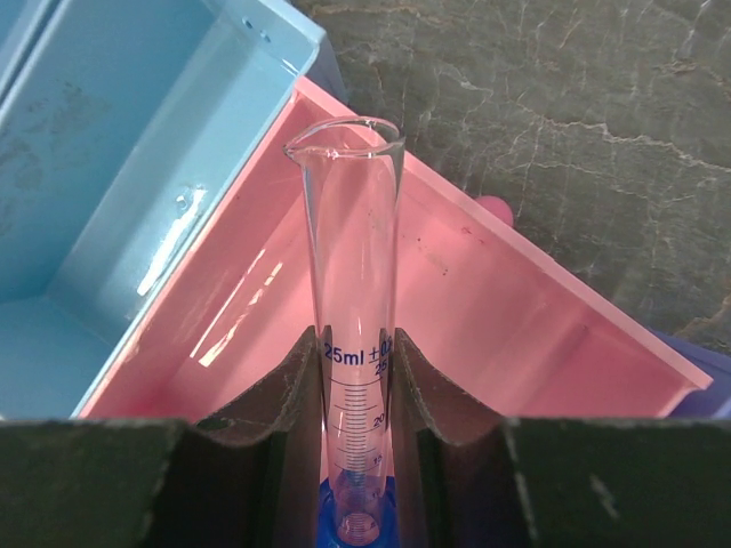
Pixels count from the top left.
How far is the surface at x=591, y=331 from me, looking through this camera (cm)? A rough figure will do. Approximately 19 centimetres
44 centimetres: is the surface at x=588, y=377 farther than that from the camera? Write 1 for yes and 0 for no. 0
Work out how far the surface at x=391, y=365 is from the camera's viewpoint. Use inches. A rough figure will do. Approximately 5 inches
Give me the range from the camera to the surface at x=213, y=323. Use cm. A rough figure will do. Approximately 21 centimetres
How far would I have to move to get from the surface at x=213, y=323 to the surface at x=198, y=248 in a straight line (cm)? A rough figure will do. Approximately 8 centimetres
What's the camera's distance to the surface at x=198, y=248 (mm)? Approximately 141 millimetres
